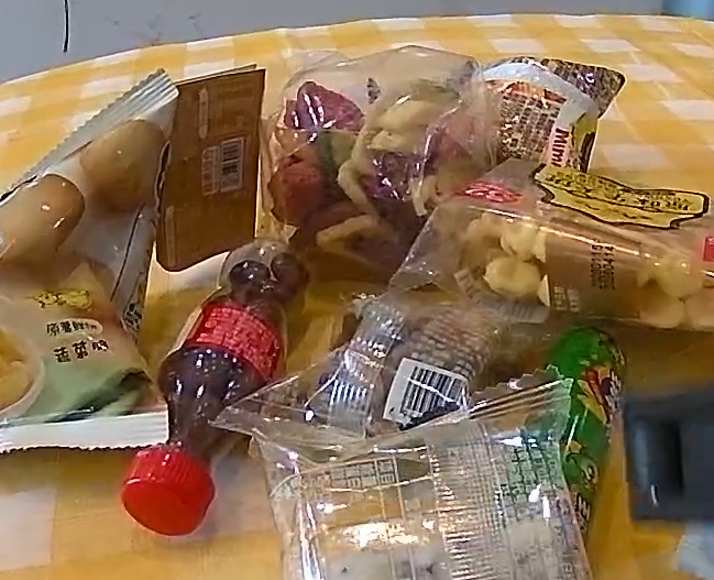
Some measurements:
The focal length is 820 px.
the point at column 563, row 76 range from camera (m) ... 0.29
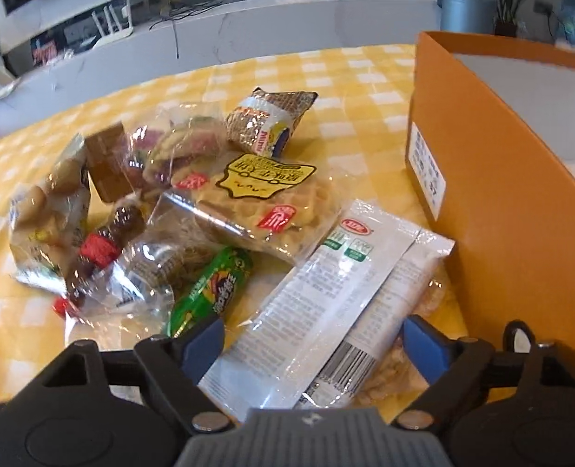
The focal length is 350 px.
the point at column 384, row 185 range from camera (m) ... 0.26
